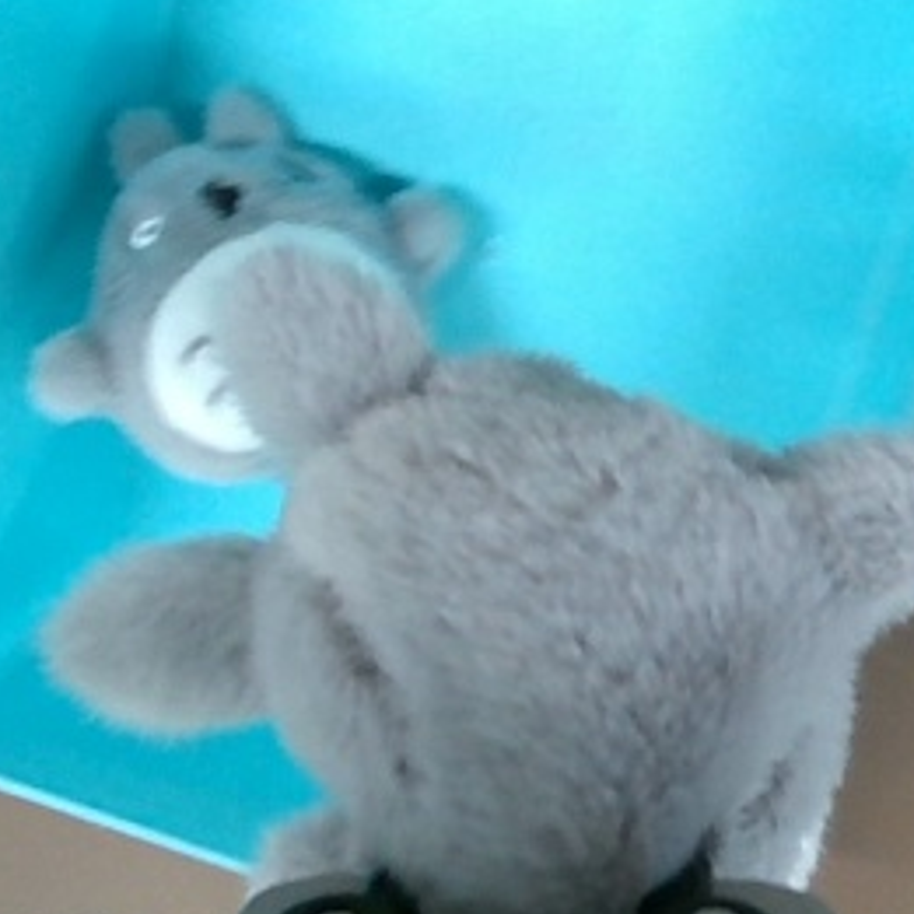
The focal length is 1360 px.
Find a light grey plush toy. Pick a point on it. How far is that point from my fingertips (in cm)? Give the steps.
Where the fingertips would meet: at (556, 875), depth ≈ 16.4 cm
Light grey plush toy: at (555, 628), depth ≈ 11.7 cm
Ahead = object depth − fingertip depth = 11.7 − 16.4 = -4.7 cm
Right of the fingertips ≈ 0.3 cm
Down from the fingertips ≈ -3.9 cm
Distance = √(ahead² + right² + down²) = √((-4.7)² + 0.3² + (-3.9)²) = 6.1 cm
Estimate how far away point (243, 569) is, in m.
0.153
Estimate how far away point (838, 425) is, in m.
0.399
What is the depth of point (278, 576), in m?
0.128
